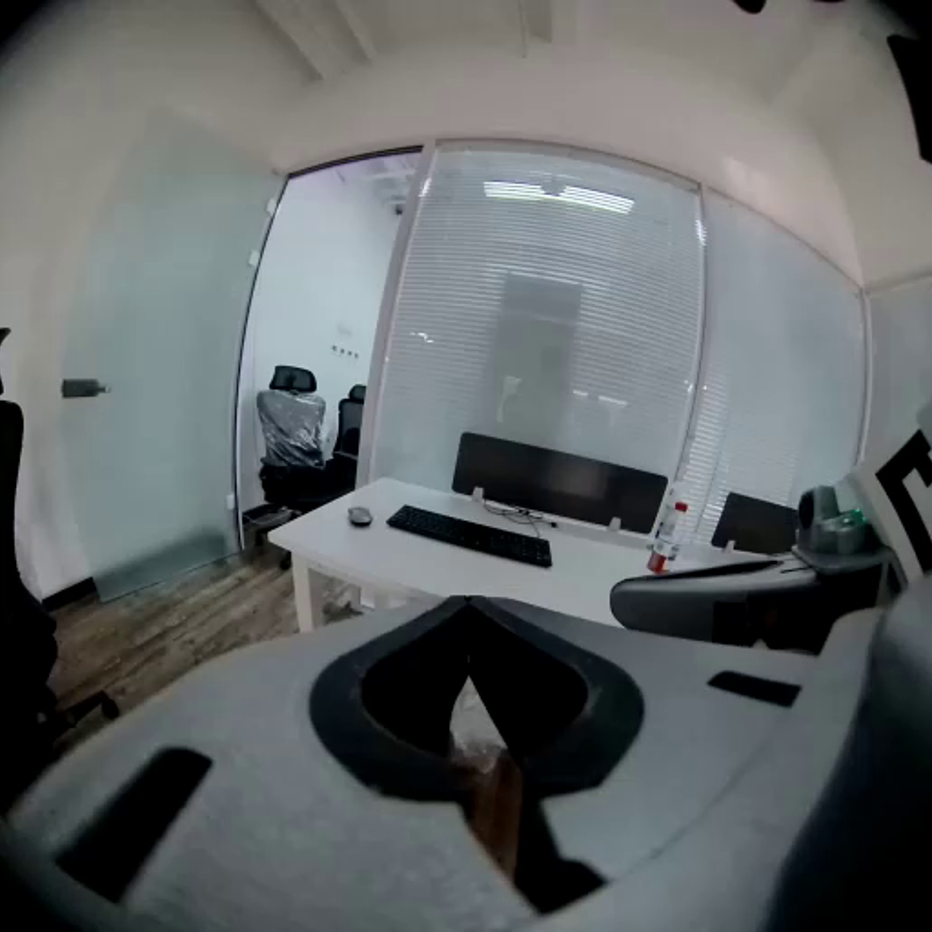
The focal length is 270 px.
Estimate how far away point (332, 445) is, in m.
2.388
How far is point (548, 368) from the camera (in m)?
0.959
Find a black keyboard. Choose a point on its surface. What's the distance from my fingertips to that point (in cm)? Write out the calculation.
Where the fingertips would meet: pixel (482, 589), depth ≈ 11.0 cm
Black keyboard: pixel (434, 525), depth ≈ 73.8 cm
Forward = object depth − fingertip depth = 73.8 − 11.0 = 62.8 cm
Right of the fingertips ≈ -9.0 cm
Down from the fingertips ≈ 11.6 cm
Total distance = √(forward² + right² + down²) = √(62.8² + (-9.0)² + 11.6²) = 64.5 cm
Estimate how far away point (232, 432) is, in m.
1.287
